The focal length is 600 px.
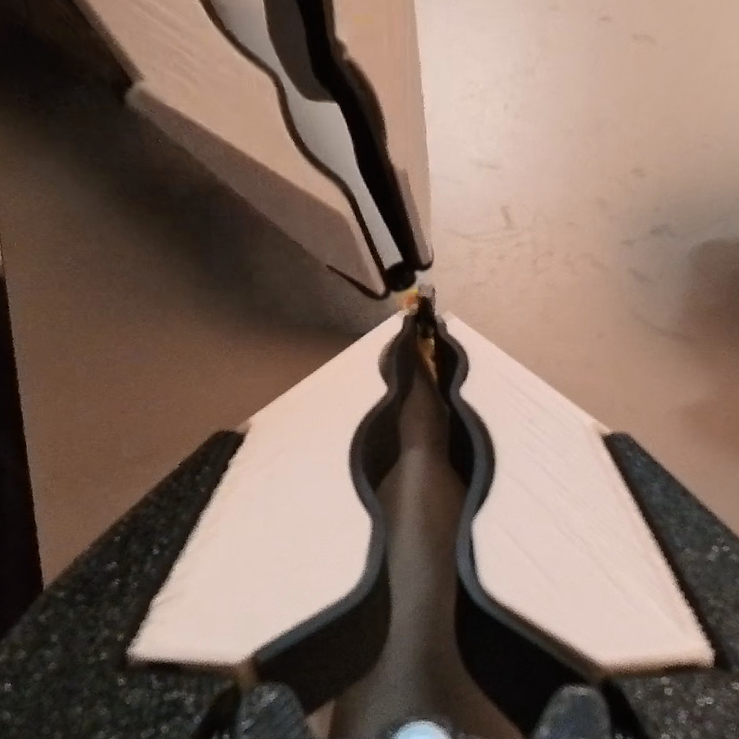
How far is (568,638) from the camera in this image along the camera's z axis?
63 millimetres

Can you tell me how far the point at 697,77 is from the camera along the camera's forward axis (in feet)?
0.62

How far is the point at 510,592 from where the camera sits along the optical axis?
0.07 metres

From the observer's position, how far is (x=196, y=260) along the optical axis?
0.18 m

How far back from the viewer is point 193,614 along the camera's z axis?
0.232 ft

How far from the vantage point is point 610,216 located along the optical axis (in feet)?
0.57

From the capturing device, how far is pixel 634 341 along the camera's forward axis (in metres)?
0.16

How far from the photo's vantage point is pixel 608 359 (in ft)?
0.53

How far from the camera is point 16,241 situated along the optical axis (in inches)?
7.30
